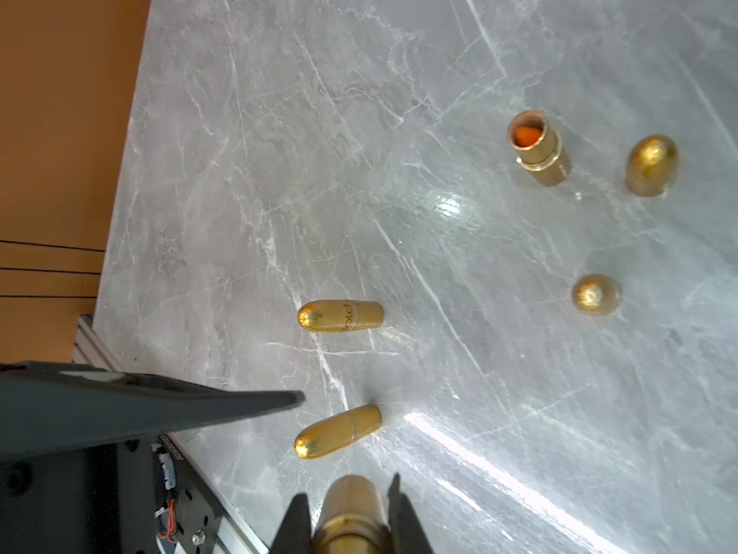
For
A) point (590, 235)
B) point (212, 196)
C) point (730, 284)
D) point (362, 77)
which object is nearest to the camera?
point (730, 284)

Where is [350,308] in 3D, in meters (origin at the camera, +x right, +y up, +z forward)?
(-0.012, -0.019, 0.242)

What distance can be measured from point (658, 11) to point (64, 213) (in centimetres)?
65.9

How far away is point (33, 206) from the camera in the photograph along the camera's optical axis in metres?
0.501

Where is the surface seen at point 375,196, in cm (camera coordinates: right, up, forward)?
(0.4, 5.4, 28.4)

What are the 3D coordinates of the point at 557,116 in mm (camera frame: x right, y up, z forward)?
(102, 81, 220)

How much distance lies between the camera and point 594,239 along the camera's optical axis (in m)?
0.206

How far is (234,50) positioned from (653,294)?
1.306 ft

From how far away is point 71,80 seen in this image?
19.32 inches

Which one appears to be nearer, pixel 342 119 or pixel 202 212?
pixel 342 119

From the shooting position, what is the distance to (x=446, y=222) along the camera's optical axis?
0.252 metres

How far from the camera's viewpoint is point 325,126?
315mm

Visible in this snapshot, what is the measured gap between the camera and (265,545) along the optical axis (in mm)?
330

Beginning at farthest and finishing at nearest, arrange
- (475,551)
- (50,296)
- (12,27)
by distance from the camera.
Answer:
(50,296), (12,27), (475,551)

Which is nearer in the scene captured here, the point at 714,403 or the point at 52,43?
the point at 714,403

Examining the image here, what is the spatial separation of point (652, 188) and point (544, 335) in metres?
0.081

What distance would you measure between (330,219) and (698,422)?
0.792 ft

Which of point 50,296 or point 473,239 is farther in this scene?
point 50,296

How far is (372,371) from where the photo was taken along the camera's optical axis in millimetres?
278

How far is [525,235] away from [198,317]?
0.327 m

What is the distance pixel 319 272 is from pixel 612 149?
20.1cm

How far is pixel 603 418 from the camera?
0.199m

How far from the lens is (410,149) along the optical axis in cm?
27.0
